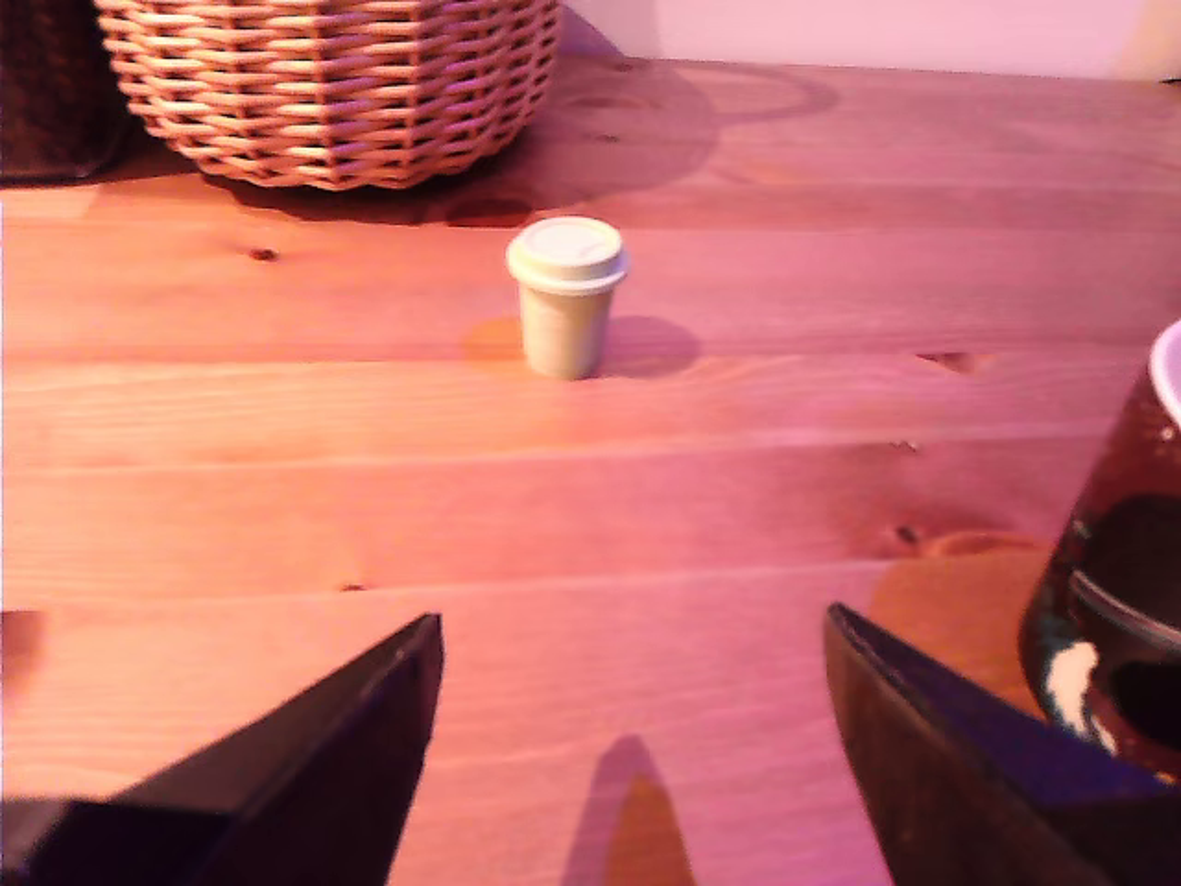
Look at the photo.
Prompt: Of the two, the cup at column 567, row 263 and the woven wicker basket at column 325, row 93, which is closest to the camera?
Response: cup

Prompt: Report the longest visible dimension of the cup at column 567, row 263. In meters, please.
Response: 0.049

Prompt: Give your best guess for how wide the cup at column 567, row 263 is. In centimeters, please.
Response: 2.9

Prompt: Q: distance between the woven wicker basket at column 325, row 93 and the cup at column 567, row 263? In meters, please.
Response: 0.124

